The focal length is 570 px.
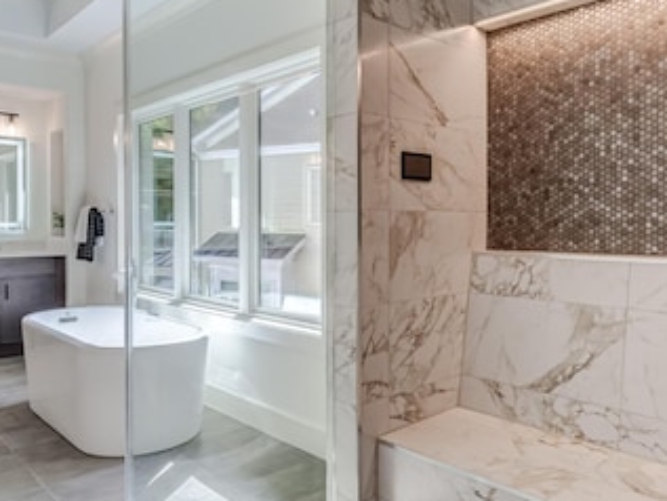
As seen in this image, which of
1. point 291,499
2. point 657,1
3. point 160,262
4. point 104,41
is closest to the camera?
point 657,1

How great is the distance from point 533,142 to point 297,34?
49.5 inches

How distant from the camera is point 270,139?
3356mm

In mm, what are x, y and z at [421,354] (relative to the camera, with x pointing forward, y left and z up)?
(2311, -369, -416)

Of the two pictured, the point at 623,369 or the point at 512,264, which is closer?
the point at 623,369

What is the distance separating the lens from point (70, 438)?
357 cm

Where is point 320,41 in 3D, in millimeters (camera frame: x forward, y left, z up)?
(2459, 43, 911)

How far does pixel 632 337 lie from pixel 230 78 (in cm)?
253

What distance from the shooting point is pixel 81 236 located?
5.64 meters

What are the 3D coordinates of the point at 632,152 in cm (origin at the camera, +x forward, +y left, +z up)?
(206, -114, 37)

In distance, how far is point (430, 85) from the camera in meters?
2.27

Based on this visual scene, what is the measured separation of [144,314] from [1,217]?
407 centimetres

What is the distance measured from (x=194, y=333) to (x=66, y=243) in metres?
3.23

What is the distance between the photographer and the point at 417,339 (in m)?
2.29

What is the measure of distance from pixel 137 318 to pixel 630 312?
7.00ft

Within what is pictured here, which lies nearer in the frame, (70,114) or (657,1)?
(657,1)

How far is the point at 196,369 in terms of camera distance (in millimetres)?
3238

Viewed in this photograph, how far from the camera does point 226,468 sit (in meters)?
2.87

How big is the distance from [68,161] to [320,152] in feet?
13.2

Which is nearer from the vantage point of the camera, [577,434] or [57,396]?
[577,434]

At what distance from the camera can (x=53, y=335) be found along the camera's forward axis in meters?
3.69

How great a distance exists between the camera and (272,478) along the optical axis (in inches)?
109

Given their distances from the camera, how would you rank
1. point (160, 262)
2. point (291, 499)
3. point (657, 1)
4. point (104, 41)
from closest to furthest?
1. point (657, 1)
2. point (291, 499)
3. point (160, 262)
4. point (104, 41)
